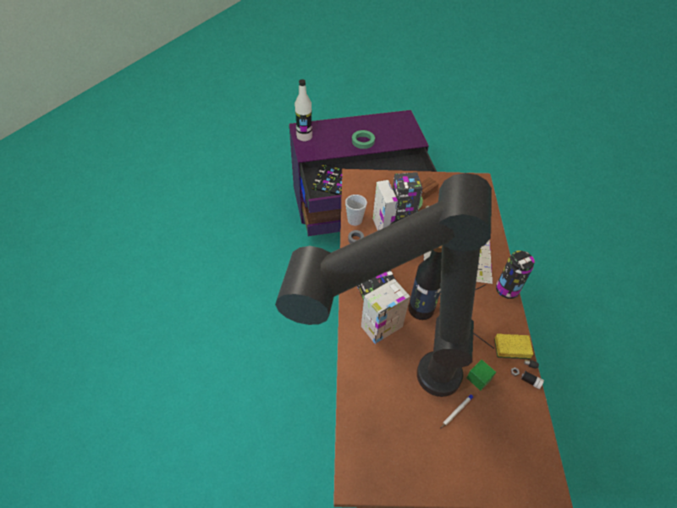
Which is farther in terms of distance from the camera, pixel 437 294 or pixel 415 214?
pixel 437 294

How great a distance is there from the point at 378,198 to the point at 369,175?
0.890ft

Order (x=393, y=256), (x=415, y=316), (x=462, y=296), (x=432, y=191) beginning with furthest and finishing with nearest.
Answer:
1. (x=432, y=191)
2. (x=415, y=316)
3. (x=462, y=296)
4. (x=393, y=256)

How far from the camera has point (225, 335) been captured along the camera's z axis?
2209 millimetres

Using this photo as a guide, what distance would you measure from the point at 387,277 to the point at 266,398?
0.917 meters

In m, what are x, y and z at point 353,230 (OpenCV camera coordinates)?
(0.048, -0.075, 1.590)

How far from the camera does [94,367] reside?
2.104 meters

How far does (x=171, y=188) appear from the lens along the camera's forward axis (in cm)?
278.2

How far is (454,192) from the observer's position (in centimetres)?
80.3

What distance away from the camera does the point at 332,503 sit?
5.880 ft

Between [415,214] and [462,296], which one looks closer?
[415,214]

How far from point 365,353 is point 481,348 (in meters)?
0.322

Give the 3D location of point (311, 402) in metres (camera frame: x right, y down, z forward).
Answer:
(-0.110, 0.612, 2.025)

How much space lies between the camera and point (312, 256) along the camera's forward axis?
2.622 feet

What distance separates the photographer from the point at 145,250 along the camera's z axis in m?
2.503

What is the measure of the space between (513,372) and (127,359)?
1.613 meters

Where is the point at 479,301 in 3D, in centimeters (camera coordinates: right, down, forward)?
(41.7, 14.1, 145.2)

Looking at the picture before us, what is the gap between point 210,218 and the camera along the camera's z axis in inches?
104.10

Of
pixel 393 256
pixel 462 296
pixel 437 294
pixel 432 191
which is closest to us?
pixel 393 256

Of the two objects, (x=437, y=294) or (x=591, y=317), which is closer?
(x=437, y=294)

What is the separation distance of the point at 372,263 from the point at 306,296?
12.0 centimetres

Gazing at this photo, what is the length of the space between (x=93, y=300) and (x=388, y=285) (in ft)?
5.406

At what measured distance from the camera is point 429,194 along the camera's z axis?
1.713 meters
